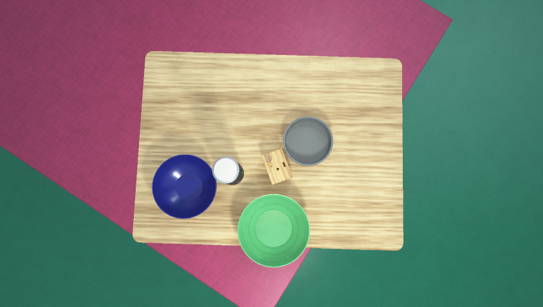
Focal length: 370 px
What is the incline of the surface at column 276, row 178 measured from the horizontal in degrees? 0°
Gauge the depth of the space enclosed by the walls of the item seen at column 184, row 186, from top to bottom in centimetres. 4.8 cm
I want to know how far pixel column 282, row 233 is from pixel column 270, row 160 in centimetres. 16.9 cm
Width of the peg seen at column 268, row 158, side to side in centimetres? 1.5 cm
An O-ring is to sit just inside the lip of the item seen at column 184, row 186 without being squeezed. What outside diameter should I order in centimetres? 13.5 cm
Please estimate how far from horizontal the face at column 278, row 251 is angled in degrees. 47°
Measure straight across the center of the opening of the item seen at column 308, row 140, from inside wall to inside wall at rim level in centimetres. 10.5 cm
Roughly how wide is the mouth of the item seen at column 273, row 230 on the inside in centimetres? 15.0 cm
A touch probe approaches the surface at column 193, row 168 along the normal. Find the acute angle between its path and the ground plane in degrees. 58°
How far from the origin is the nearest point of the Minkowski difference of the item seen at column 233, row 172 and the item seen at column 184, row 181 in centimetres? 0.7 cm
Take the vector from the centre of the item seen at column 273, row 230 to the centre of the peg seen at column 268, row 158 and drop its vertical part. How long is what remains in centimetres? 15.4 cm
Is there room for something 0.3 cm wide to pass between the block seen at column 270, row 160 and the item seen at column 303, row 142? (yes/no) Yes
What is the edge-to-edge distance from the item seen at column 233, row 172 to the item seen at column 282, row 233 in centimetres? 5.2 cm
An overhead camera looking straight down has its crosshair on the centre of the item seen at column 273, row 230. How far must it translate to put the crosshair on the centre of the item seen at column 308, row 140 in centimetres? 21.1 cm
